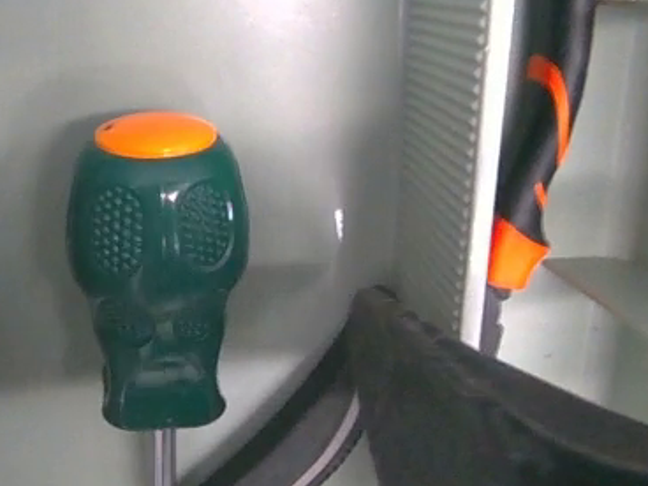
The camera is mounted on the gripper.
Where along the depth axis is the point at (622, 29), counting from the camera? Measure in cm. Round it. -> From the viewpoint of this photo, the point at (622, 29) is 29 cm away.
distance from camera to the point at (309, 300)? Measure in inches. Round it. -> The z-distance from the camera to the point at (309, 300) is 6 in.
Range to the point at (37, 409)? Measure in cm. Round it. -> From where the picture was taken, the point at (37, 409) is about 16 cm away.
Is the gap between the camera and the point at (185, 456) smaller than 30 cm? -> yes
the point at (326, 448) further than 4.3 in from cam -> yes
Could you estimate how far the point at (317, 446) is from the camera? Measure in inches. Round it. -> The distance between the lens and the point at (317, 446) is 7 in.
